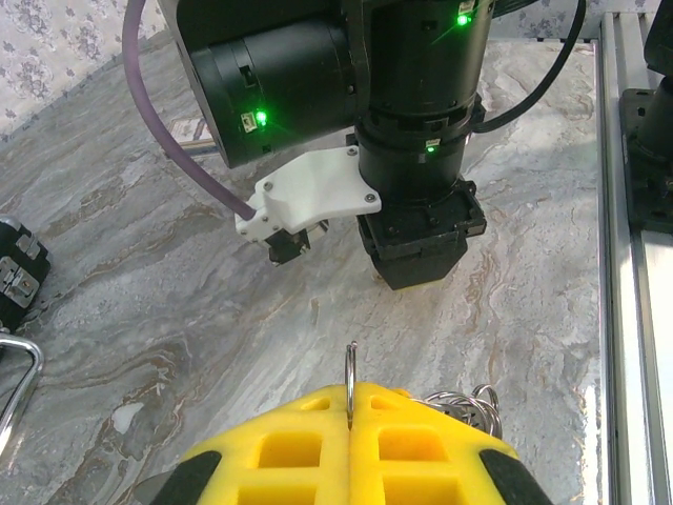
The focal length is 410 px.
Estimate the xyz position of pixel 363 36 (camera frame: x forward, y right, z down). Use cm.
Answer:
(14.5, 0.8, -7.6)

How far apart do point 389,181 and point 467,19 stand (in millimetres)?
83

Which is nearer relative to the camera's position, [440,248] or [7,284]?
[440,248]

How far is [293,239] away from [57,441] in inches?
8.48

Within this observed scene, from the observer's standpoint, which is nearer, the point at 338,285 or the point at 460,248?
the point at 460,248

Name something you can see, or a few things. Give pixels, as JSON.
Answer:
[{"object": "thin silvery keyring", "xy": [349, 366]}]

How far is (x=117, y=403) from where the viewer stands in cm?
28.7

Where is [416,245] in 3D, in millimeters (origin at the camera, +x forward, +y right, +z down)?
(218, 40, -4)

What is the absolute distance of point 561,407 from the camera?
24.8 centimetres

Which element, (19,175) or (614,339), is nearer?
(614,339)

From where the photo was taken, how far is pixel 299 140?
0.16m

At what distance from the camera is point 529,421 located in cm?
24.6

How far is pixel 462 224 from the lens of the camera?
0.22 m

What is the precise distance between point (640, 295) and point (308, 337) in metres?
0.24

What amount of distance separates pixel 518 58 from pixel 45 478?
622 millimetres

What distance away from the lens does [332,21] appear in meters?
0.14

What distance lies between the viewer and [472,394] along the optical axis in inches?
10.22

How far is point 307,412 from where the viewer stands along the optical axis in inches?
3.02
